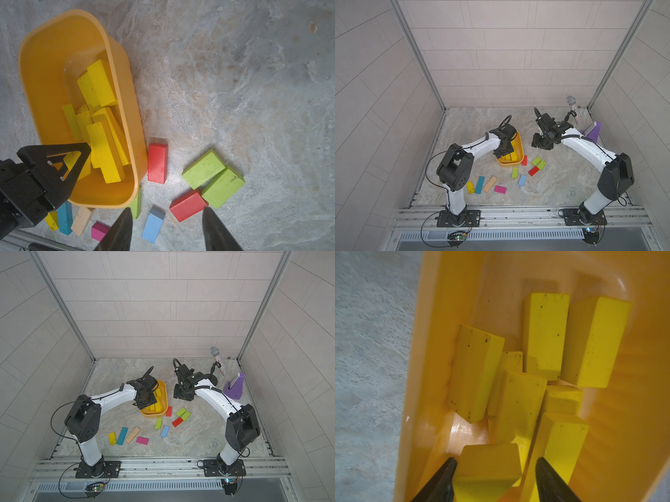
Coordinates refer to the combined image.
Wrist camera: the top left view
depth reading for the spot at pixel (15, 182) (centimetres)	14.0
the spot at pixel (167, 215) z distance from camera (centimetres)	25.8
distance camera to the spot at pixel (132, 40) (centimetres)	22.2
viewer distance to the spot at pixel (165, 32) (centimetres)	20.6
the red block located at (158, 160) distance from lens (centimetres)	22.7
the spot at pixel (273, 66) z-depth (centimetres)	17.6
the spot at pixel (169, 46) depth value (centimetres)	20.8
